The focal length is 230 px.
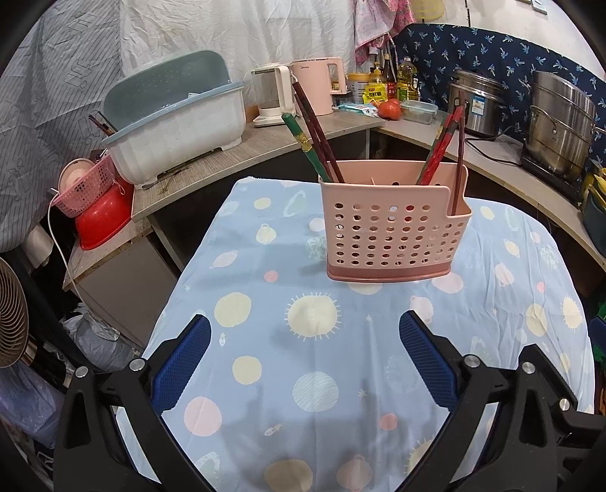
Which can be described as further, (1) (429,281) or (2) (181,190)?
(2) (181,190)

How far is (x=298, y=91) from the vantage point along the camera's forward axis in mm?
212

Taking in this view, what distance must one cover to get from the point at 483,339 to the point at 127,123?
984 mm

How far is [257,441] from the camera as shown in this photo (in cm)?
17.2

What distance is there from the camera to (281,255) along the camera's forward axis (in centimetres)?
35.8

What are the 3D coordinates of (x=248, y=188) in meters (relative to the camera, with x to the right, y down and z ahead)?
(-0.121, -0.126, 0.490)

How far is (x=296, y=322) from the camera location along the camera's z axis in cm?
27.6

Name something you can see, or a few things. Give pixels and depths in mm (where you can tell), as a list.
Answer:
- white dish bin (178, 129): 462 mm
- blue patterned tablecloth (314, 363): 236 mm
- pink perforated utensil basket (394, 231): 248 mm
- red bowl (102, 223)

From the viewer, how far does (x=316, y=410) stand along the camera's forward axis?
196mm

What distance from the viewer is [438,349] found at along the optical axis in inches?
2.72

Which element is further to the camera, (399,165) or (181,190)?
(181,190)

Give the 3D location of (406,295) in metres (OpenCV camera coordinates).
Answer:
(0.135, 0.065, 0.281)

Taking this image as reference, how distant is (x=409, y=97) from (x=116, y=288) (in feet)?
4.534

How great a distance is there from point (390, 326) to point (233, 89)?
0.615 metres

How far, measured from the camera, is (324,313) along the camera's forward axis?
0.922 feet

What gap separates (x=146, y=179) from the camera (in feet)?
1.619

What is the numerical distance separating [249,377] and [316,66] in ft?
2.932

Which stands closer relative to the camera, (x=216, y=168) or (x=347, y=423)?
(x=347, y=423)
